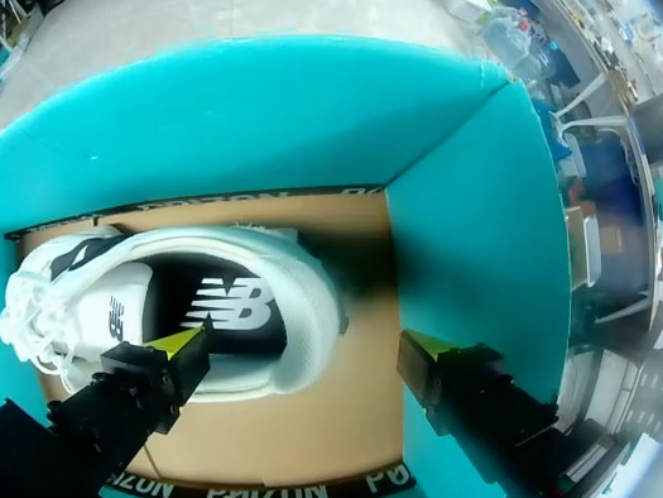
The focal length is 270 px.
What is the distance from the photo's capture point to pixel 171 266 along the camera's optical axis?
13.1 centimetres

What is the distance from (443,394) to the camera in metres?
0.070

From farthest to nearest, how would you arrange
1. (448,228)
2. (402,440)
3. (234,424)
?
(402,440) > (234,424) > (448,228)

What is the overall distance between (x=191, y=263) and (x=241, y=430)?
15.5 centimetres

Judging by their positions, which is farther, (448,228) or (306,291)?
(448,228)

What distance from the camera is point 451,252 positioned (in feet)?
0.433

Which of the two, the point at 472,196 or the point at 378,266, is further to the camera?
the point at 378,266

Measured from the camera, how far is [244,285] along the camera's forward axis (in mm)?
140

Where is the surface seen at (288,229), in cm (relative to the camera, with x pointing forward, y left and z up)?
(19.2, 3.1, 1.4)

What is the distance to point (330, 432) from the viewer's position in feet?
0.634

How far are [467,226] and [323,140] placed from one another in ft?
0.257

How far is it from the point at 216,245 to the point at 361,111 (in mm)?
79

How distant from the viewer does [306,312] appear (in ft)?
0.277

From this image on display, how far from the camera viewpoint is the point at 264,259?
96mm

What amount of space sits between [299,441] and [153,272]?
184mm

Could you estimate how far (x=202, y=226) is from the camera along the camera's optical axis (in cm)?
10.7

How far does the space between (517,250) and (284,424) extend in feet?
0.685

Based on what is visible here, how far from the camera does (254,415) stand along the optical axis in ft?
0.604

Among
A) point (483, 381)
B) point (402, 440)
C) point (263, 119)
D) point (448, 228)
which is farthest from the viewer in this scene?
point (402, 440)

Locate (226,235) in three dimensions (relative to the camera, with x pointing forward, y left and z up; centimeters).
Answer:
(10.5, 4.4, 0.5)

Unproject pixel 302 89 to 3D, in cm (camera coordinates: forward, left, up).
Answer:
(7.3, 0.8, 5.0)

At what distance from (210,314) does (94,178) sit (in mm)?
101

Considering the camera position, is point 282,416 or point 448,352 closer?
point 448,352
